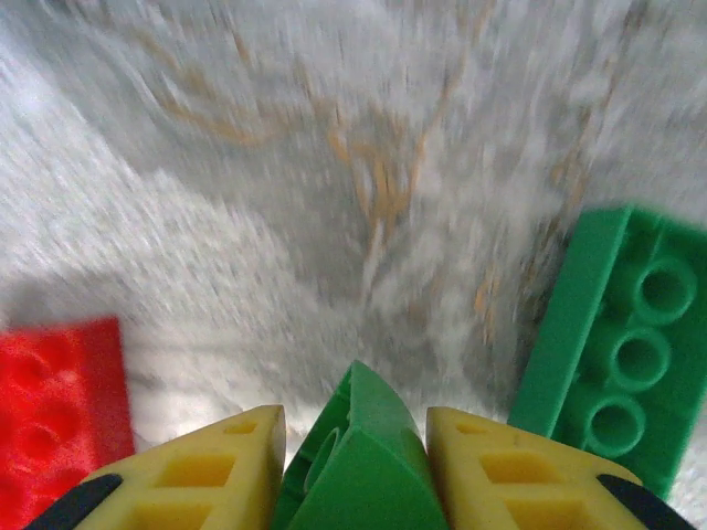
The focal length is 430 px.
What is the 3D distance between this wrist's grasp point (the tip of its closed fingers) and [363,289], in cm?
3.7

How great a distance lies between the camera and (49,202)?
0.372 ft

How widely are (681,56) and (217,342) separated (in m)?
0.145

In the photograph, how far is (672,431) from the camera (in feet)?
0.310

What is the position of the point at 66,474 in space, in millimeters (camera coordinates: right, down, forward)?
(-66, 48, 98)

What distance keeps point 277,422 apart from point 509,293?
0.069 meters

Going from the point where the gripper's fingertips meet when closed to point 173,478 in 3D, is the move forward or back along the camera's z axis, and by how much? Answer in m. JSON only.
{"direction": "back", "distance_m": 0.023}

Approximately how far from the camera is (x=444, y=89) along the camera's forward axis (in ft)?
0.370

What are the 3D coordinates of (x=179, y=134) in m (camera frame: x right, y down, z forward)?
(-0.046, -0.035, 0.113)

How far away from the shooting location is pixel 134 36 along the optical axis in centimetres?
11.1

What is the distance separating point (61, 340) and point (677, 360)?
138 millimetres

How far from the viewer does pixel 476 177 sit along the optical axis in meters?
0.114

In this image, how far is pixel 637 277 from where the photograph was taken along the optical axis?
9.4 centimetres

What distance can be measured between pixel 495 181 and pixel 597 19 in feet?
0.164

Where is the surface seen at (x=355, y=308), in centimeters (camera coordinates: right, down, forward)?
(0.0, 1.2, 11.6)

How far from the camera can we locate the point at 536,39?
11.2 centimetres

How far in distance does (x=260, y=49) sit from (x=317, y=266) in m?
0.059

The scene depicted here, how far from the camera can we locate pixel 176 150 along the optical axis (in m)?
0.113

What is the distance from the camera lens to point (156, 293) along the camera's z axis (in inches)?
4.54

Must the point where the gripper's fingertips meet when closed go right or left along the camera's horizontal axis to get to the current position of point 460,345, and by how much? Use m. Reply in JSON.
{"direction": "right", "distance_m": 0.027}

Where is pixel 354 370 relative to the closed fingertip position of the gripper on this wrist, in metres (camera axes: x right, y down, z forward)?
(-0.001, -0.012, 0.005)

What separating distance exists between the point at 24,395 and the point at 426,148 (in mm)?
112
